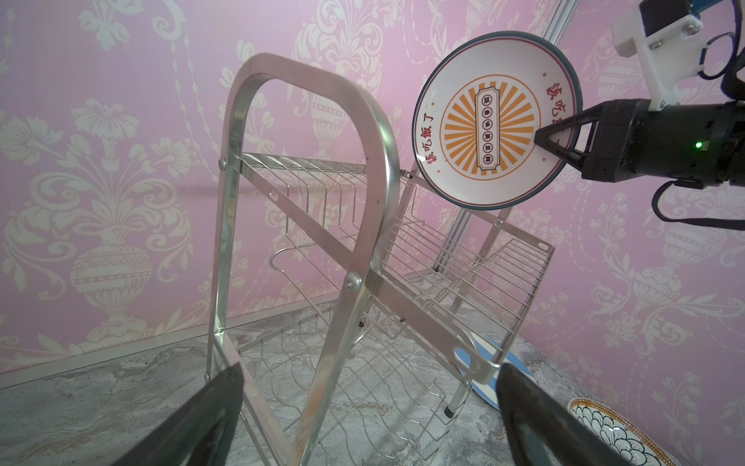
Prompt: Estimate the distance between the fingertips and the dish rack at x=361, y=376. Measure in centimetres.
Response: 43.1

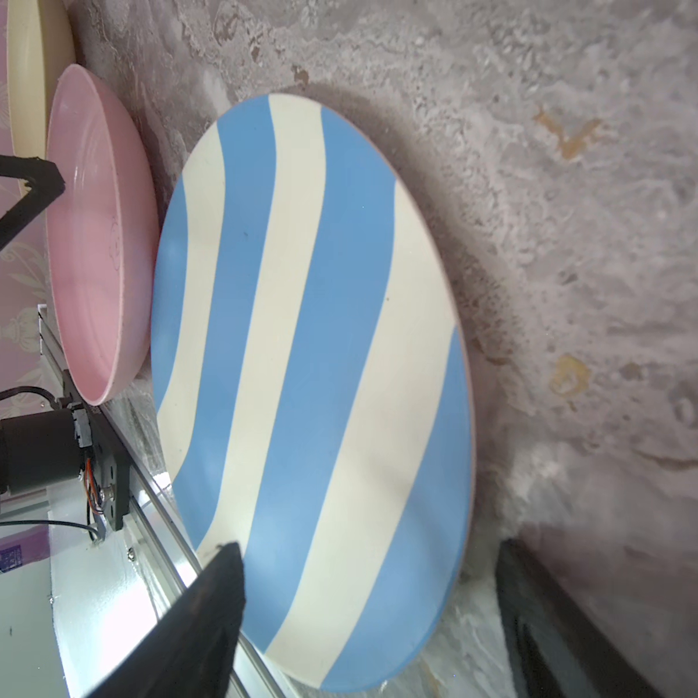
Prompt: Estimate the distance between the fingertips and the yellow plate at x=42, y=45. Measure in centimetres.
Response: 39.1

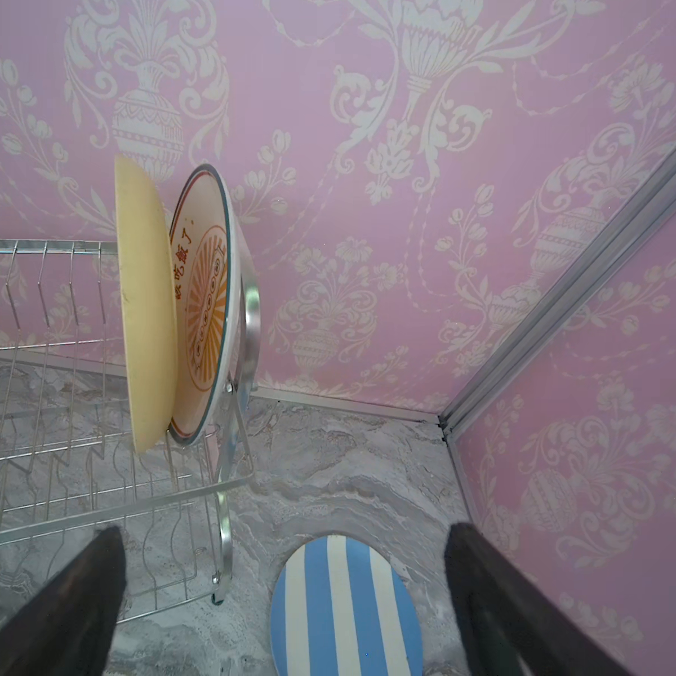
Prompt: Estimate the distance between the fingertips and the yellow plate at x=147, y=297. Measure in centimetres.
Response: 14.3

